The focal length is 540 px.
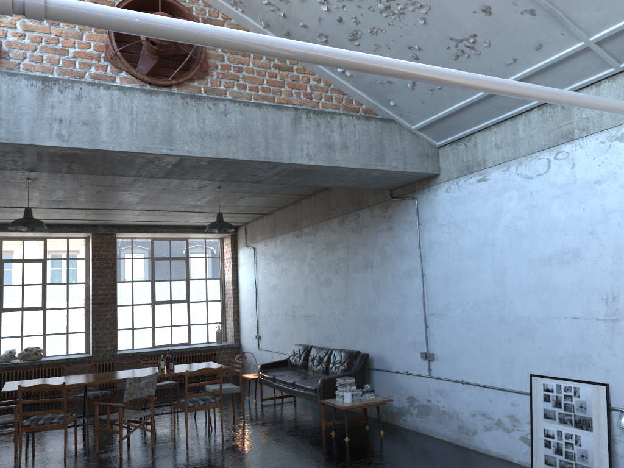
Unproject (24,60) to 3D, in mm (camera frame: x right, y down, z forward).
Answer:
(-2716, -1639, 5107)

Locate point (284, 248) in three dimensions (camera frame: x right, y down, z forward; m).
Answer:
(-0.58, 0.32, 11.58)

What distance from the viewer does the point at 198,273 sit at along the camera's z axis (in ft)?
48.2

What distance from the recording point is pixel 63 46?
5276mm

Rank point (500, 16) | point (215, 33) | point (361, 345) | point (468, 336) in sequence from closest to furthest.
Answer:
point (215, 33), point (500, 16), point (468, 336), point (361, 345)

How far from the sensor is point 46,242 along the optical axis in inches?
516

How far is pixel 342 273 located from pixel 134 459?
14.2 feet

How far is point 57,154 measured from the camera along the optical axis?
5.30 meters

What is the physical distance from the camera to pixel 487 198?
6.30 metres

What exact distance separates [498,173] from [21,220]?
6597mm

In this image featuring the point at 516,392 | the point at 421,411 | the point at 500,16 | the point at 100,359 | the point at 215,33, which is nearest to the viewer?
the point at 215,33

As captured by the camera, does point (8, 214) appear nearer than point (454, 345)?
No

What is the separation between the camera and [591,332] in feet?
16.7

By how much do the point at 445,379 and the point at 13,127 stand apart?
5.61 meters

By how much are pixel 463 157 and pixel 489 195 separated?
2.17ft

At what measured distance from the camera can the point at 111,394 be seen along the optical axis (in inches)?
356

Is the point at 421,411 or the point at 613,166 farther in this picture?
the point at 421,411

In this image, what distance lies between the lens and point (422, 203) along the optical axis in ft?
24.2

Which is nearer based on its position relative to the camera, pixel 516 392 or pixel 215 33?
pixel 215 33

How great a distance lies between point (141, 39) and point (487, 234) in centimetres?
442

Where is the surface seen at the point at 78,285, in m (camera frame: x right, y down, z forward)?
(-5.77, 1.27, 13.34)

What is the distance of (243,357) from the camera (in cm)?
1039

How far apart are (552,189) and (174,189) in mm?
6200
